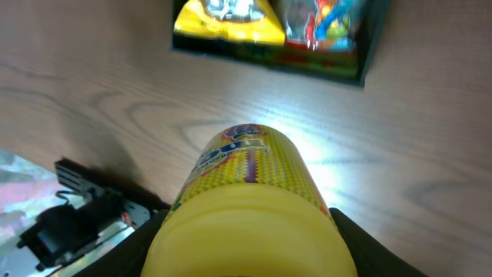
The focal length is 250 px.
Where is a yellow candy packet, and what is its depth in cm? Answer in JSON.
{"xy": [233, 20], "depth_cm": 23.4}
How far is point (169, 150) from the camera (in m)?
0.430
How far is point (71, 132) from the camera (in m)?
0.540
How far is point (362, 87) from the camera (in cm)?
26.8
